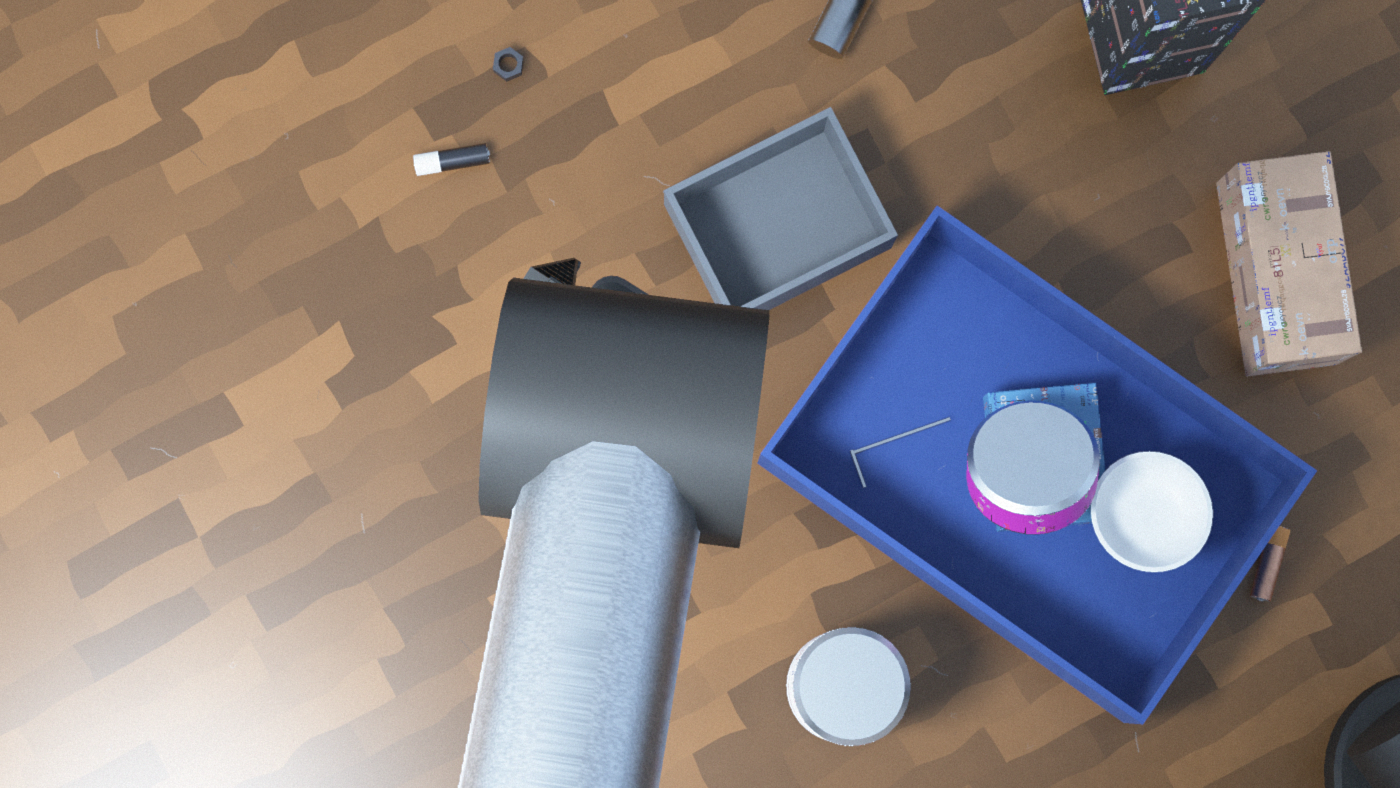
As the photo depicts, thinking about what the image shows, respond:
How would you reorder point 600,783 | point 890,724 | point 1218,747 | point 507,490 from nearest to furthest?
1. point 600,783
2. point 507,490
3. point 890,724
4. point 1218,747

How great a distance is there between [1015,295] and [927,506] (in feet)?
0.51

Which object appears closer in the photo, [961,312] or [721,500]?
[721,500]

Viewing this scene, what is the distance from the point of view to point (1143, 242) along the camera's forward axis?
1817 mm

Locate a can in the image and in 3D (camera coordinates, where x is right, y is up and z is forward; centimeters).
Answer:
[1032, 467], at (21.4, -4.7, 171.4)

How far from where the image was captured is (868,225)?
1814mm

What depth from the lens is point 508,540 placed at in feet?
3.82

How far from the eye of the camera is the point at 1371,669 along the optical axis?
1787 millimetres

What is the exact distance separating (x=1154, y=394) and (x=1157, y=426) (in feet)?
0.07

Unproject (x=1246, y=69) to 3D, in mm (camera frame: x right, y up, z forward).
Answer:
(375, 223, 1831)

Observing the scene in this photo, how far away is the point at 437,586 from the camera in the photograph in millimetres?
1789

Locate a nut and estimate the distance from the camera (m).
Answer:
(503, 55), 1.821 m

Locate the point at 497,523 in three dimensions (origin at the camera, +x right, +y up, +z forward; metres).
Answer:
(-0.136, -0.087, 1.794)

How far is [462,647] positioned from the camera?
178.4 centimetres

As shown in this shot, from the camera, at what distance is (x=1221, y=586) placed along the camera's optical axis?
1744 mm

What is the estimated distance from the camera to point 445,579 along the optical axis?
1.79m

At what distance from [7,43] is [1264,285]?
2.836ft

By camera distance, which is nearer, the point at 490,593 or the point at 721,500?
the point at 721,500

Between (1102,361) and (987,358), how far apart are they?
78mm
